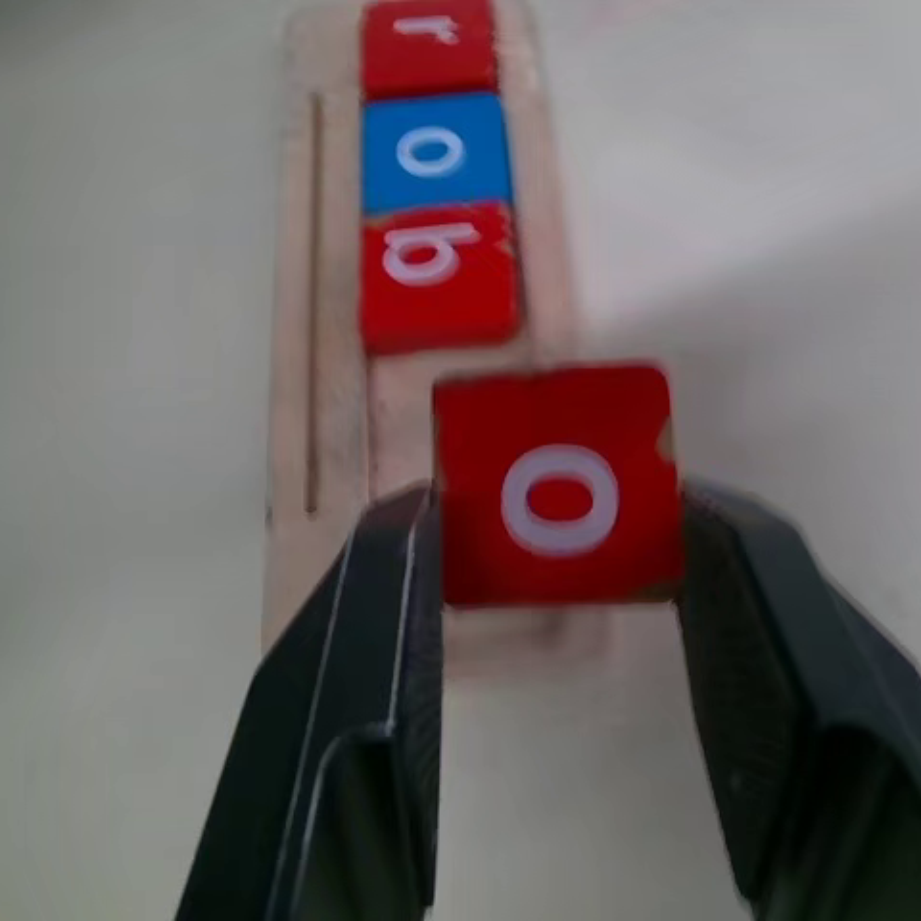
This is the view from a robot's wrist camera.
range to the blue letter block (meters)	0.16
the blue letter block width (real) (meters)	0.03
